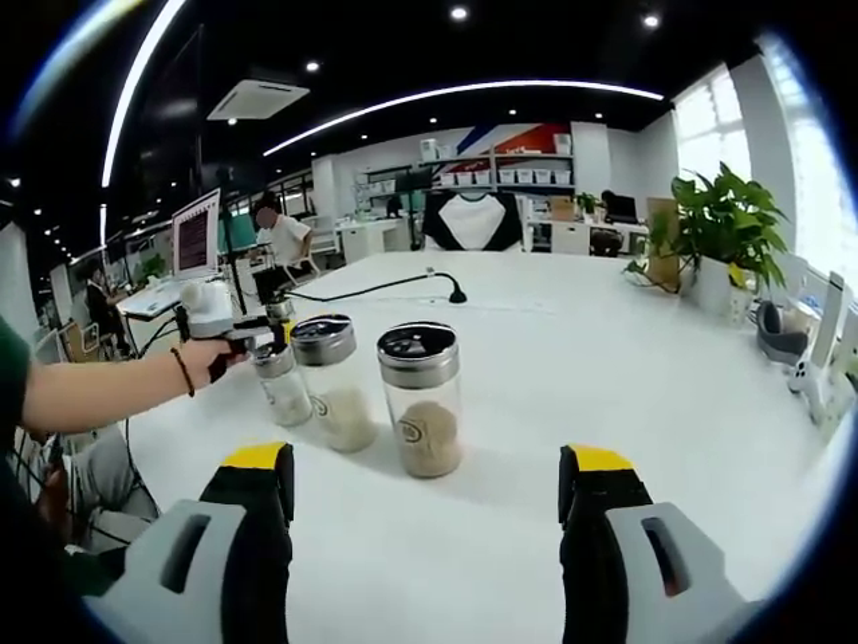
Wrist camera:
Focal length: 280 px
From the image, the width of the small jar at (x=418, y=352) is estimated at 4.9cm.
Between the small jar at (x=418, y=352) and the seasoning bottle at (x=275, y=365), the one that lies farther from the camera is the seasoning bottle.
